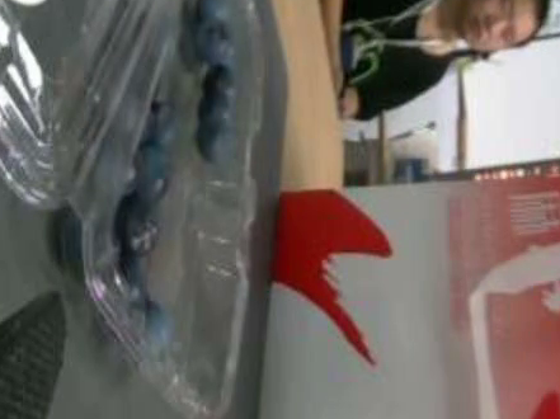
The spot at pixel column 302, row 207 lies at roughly 513 mm from the camera.
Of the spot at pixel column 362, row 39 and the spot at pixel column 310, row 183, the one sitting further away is the spot at pixel column 362, row 39.
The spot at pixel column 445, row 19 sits 1974 mm from the camera.
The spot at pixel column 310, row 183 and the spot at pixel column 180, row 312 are 401 mm apart.
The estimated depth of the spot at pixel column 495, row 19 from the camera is 1880 mm.
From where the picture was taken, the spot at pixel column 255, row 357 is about 437 mm away.
